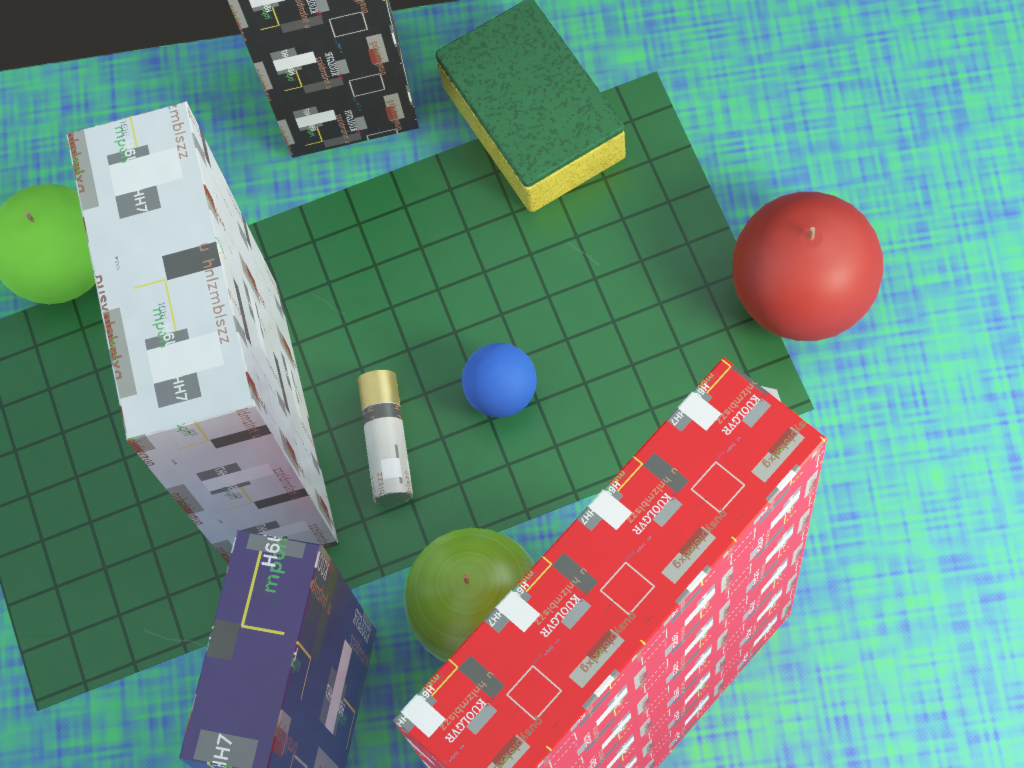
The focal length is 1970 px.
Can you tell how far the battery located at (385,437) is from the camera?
104.4 centimetres

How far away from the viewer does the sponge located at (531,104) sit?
108.6 centimetres

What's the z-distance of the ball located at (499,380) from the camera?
103.1 centimetres

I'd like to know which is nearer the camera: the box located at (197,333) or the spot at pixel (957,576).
the box located at (197,333)

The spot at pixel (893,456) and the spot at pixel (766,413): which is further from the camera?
the spot at pixel (893,456)

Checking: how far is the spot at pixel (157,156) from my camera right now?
88.8 centimetres

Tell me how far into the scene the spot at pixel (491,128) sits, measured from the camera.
108.3 centimetres

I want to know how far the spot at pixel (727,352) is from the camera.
106.7 centimetres

